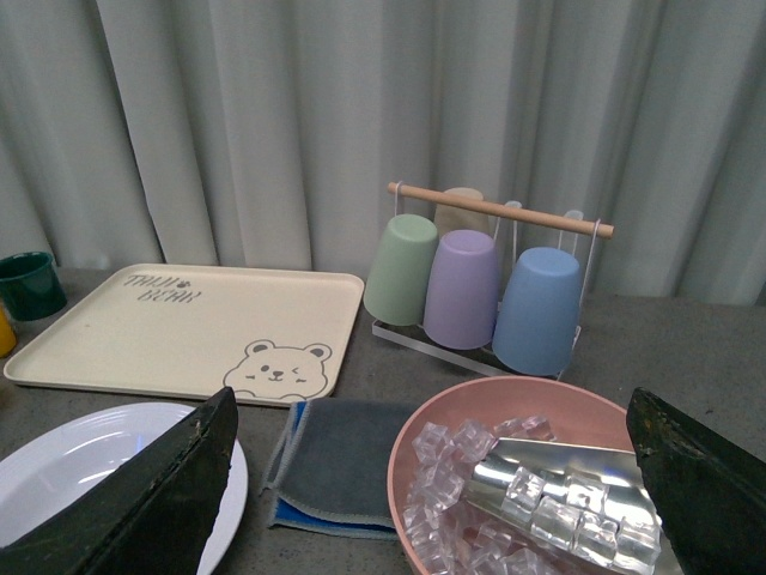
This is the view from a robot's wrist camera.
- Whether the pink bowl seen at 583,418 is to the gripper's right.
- yes
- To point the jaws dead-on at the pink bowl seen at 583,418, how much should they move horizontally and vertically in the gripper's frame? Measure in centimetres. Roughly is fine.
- 15 centimetres to the right, 20 centimetres down
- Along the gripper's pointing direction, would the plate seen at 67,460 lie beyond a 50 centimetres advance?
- no
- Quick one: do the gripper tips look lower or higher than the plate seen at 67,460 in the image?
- higher
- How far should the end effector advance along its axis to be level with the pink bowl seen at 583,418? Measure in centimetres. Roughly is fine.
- roughly 20 centimetres
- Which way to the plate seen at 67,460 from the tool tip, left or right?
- left
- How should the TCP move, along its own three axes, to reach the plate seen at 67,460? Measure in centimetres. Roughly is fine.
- 28 centimetres to the left, 26 centimetres down, 21 centimetres forward
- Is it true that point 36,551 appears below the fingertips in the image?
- yes
